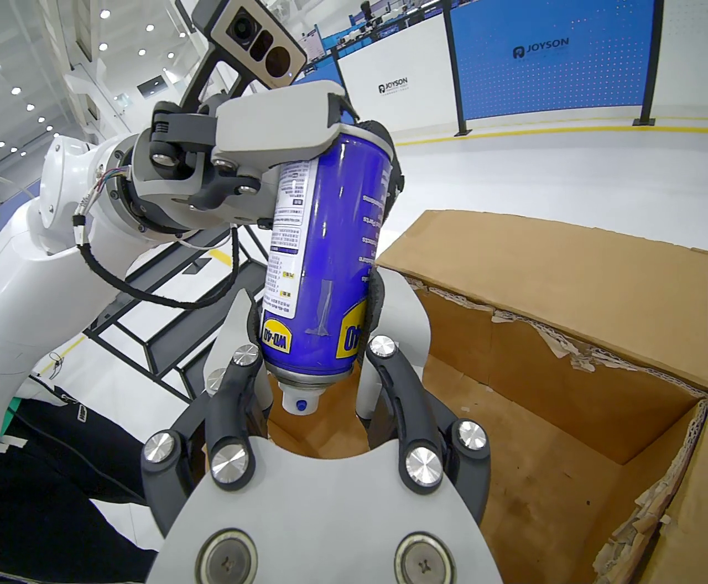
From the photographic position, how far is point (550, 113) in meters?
2.184

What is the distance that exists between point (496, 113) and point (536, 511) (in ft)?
10.724

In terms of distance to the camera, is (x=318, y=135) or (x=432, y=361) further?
(x=432, y=361)

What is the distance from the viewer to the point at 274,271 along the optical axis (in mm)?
104

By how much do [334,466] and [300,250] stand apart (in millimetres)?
70

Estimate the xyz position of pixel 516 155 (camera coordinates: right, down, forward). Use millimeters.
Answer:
(1442, -1092, 2068)

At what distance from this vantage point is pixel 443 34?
229.5cm

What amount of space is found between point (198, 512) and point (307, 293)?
0.068m

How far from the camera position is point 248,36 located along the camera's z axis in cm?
14.7

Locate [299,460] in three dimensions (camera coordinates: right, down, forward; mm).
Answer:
(-10, 40, 61)

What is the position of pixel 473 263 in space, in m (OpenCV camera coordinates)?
(0.140, -0.025, 0.276)

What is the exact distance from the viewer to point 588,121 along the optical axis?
6.600 feet

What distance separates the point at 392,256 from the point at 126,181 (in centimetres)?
27.2

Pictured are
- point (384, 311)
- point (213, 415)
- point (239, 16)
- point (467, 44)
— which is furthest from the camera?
point (467, 44)

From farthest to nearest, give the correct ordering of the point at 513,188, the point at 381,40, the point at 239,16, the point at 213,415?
the point at 381,40 > the point at 513,188 > the point at 239,16 > the point at 213,415

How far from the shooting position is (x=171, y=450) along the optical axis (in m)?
0.065

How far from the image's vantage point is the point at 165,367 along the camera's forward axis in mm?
1203

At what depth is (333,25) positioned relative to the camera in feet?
12.730

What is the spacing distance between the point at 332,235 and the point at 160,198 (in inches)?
4.06

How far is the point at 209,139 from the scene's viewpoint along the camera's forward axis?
9.9 centimetres

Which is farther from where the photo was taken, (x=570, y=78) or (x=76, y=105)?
(x=76, y=105)

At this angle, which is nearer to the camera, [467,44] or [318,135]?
[318,135]

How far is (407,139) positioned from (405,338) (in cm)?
375.1
